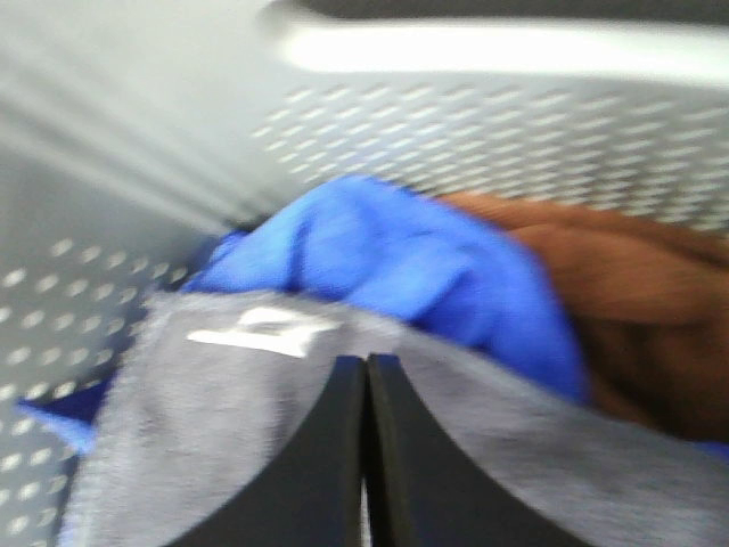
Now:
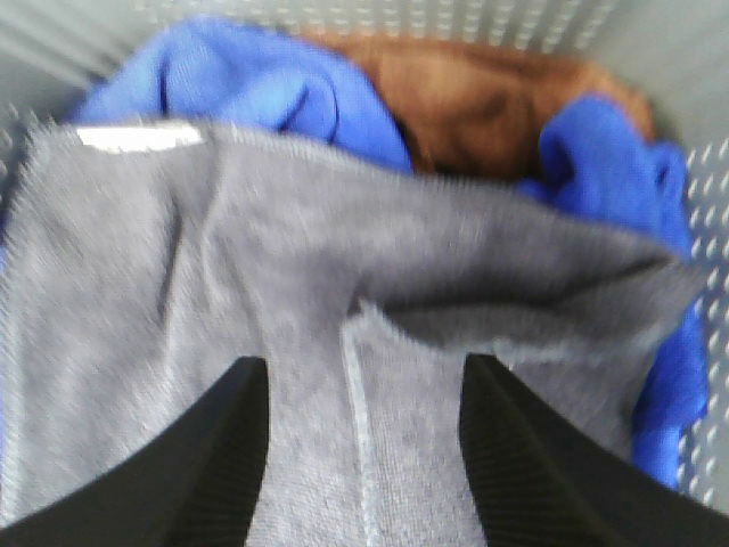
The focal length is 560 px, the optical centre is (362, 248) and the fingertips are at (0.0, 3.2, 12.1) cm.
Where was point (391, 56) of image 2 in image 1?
[565, 235]
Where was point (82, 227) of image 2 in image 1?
[181, 418]
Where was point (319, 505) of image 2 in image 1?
out of view
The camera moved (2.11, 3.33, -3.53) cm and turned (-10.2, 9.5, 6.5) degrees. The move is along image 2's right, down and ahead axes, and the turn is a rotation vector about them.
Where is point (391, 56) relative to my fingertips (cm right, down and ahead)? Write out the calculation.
Match in image 1: (565, 235)
Lens distortion: small
With the camera's turn undone = (565, 235) rotated by (10.2, -9.5, -6.5) degrees = (460, 119)
Shift in x = 460 − 391 = 69 px
Pixels from centre = 460 − 362 = 98 px
Depth = (focal length × move right − pixels from centre × move ahead) / shift = (560 × 2.11 − 98 × (-3.53)) / 69 = (1181.6 − (-345.94)) / 69 = 1527.54 / 69 = 22.1 cm
Right of the camera = (x − centre x) × depth / focal length = (391 − 362) × 22.1 / 560 = 1.1 cm
Down from the camera = (y − centre y) × depth / focal length = (56 − 248) × 22.1 / 560 = -7.6 cm
Offset = (right, down, depth) − fingertips = (1.1, -7.6, 22.1) − (0.0, 3.2, 12.1) = (1.1, -10.8, 10.0) cm
Between the fingers? no
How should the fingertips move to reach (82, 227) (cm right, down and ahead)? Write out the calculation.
Match in image 1: (181, 418)
Lens distortion: small
With the camera's turn undone = (181, 418) rotated by (10.2, -9.5, -6.5) degrees = (98, 346)
Shift in y = 346 − 227 = 119 px
Pixels from centre = 346 − 248 = 98 px
Depth = (focal length × move down − pixels from centre × move ahead) / shift = (560 × 3.33 − 98 × (-3.53)) / 119 = (1864.8 − (-345.94)) / 119 = 2210.74 / 119 = 18.6 cm
Right of the camera = (x − centre x) × depth / focal length = (82 − 362) × 18.6 / 560 = -9.3 cm
Down from the camera = (y − centre y) × depth / focal length = (227 − 248) × 18.6 / 560 = -0.7 cm
Offset = (right, down, depth) − fingertips = (-9.3, -0.7, 18.6) − (0.0, 3.2, 12.1) = (-9.3, -3.9, 6.5) cm
Between the fingers? no
